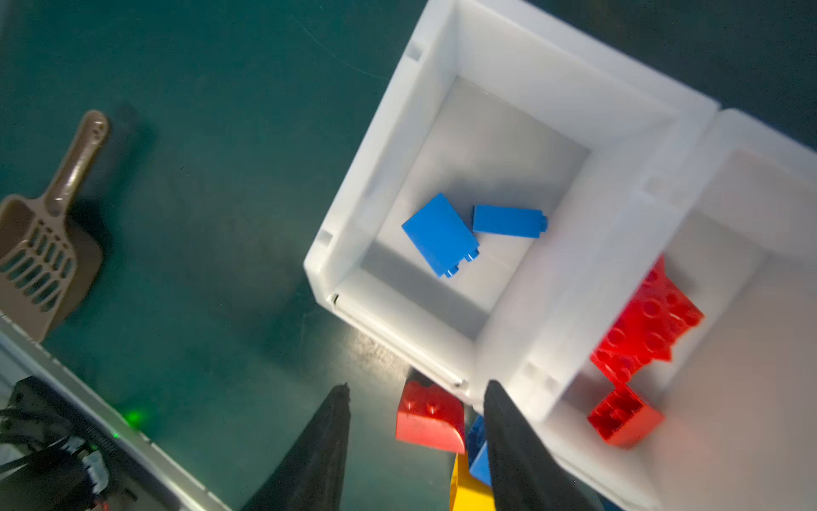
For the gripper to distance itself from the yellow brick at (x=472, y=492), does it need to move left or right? Left.
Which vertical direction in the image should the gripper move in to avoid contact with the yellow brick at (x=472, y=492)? Up.
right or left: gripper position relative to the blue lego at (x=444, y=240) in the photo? Left.
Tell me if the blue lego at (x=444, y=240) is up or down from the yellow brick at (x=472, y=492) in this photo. Up.
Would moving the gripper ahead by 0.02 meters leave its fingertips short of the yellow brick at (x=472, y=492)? Yes.
